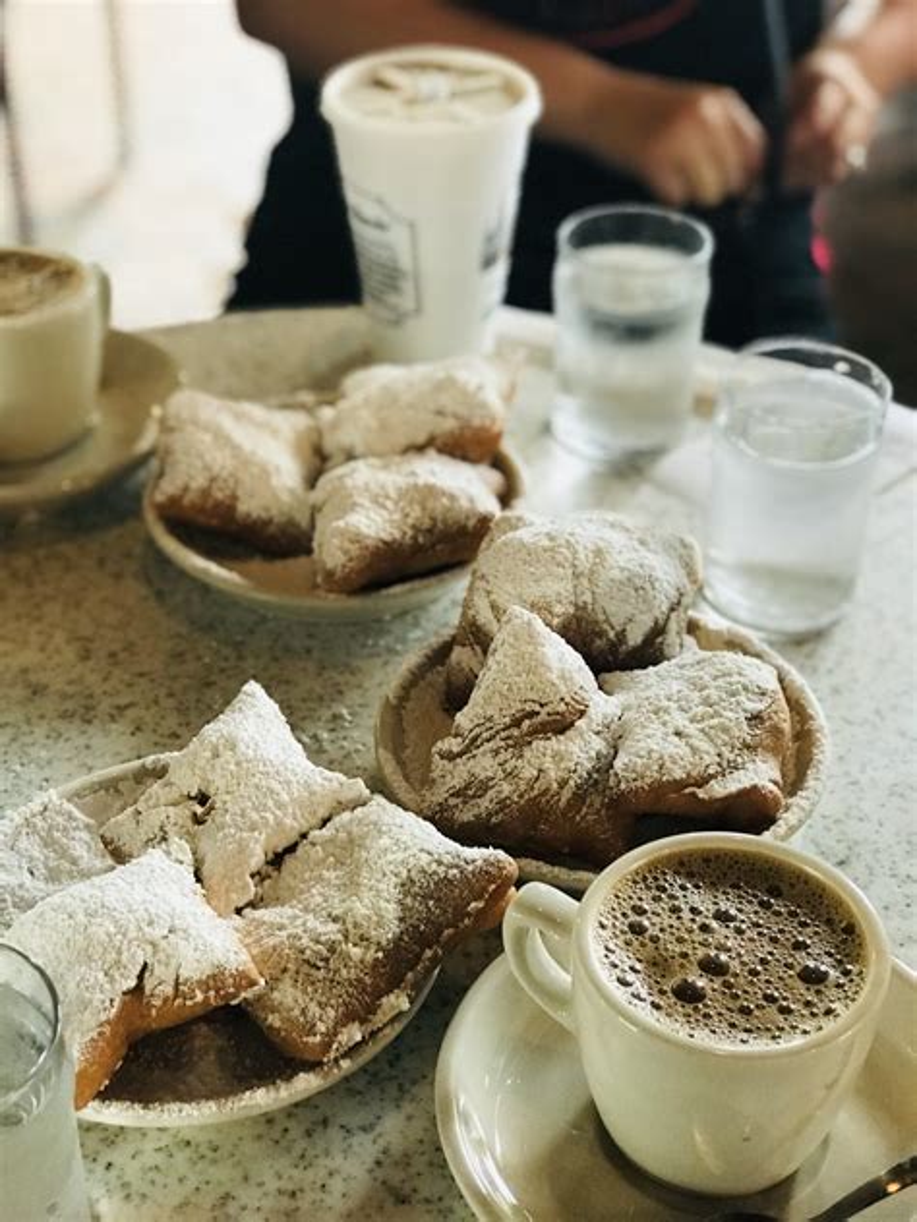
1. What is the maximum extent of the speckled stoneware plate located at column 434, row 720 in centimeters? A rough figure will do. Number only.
15
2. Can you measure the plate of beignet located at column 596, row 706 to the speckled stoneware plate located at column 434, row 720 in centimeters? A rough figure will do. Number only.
7
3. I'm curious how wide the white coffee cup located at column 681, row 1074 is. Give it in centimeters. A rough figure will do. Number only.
10
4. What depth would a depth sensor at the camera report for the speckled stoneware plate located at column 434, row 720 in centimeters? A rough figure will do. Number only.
89
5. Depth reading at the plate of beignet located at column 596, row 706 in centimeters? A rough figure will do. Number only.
84
